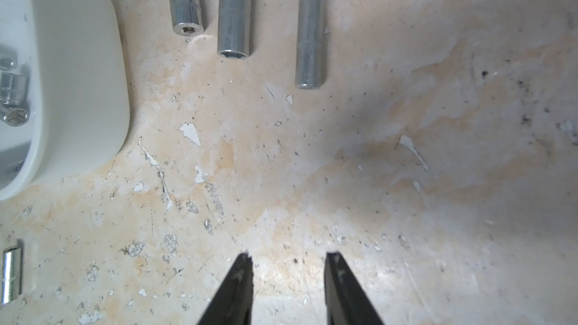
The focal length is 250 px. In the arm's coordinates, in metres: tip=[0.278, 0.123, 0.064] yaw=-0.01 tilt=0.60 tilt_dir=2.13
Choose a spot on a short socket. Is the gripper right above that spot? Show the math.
Short socket: at (12, 83)
Spot straight below the gripper: (314, 219)
Gap right in the image ≈ -0.288 m
Gap up in the image ≈ 0.092 m
Image right, in the arm's axes = (cos(yaw), sin(yaw)) = (cos(-0.01), sin(-0.01)) = (1.000, -0.010)
Image up, in the arm's axes = (-sin(yaw), cos(yaw)) = (0.010, 1.000)
Move = gap right × image right + gap up × image up = -0.288 × (1.000, -0.010) + 0.092 × (0.010, 1.000) = (-0.287, 0.095) m
Goal = tip + move = (0.278, 0.123) + (-0.287, 0.095) = (-0.009, 0.218) m
Distance to move = √((-0.287)² + 0.095²) = 0.302 m
Lined up (within 0.02 m)? 0.302 ≥ 0.02, so no
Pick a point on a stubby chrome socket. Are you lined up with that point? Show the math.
Stubby chrome socket: at (186, 9)
Spot straight below the gripper: (314, 219)
Gap right in the image ≈ -0.080 m
Gap up in the image ≈ 0.123 m
Image right, in the arm's axes = (cos(yaw), sin(yaw)) = (cos(-0.01), sin(-0.01)) = (1.000, -0.010)
Image up, in the arm's axes = (-sin(yaw), cos(yaw)) = (0.010, 1.000)
Move = gap right × image right + gap up × image up = -0.080 × (1.000, -0.010) + 0.123 × (0.010, 1.000) = (-0.079, 0.124) m
Goal = tip + move = (0.278, 0.123) + (-0.079, 0.124) = (0.199, 0.247) m
Distance to move = √((-0.079)² + 0.124²) = 0.147 m
Lined up (within 0.02 m)? 0.147 ≥ 0.02, so no
